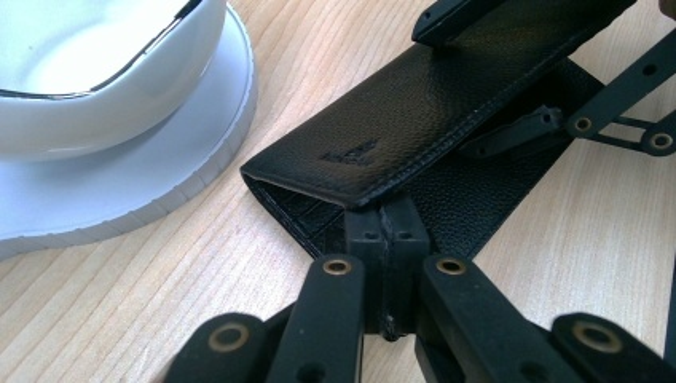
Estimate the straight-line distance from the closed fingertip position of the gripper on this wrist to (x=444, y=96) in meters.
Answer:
0.053

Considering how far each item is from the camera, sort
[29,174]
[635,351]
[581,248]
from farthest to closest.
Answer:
[581,248]
[29,174]
[635,351]

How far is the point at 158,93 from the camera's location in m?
0.118

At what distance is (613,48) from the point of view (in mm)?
226

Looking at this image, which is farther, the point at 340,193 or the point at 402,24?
the point at 402,24

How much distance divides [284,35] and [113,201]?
0.132 m

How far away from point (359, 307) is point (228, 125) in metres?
0.127

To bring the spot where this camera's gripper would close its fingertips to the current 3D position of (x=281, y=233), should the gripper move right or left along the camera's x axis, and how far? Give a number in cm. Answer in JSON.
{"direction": "left", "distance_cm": 3.6}

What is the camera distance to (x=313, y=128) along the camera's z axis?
158 millimetres

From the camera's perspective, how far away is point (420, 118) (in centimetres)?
11.9

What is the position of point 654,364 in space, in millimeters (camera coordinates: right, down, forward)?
(46, 25, 50)

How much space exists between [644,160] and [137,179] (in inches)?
10.34

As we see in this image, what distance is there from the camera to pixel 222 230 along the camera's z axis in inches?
6.16

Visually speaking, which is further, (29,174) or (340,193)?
(29,174)

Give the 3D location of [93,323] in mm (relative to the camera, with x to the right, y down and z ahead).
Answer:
(-98, 52, 137)

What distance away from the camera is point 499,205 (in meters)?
0.165

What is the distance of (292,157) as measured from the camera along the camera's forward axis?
135 millimetres

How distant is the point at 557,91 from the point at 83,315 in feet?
0.834

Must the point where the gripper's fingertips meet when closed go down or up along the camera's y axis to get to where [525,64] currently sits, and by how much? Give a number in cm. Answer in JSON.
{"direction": "up", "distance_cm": 5.2}

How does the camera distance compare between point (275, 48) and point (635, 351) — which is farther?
point (275, 48)

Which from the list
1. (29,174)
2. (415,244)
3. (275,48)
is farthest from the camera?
(275,48)

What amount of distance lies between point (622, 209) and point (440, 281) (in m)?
0.168

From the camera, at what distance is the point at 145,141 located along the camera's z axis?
157 mm

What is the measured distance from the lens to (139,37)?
173 mm

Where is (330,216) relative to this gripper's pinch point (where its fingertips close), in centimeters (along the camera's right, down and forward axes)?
(-1.3, 0.3, 3.3)

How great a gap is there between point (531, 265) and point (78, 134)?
18.9cm

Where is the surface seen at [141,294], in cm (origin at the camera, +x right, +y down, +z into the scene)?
(-8.2, 4.3, 14.3)
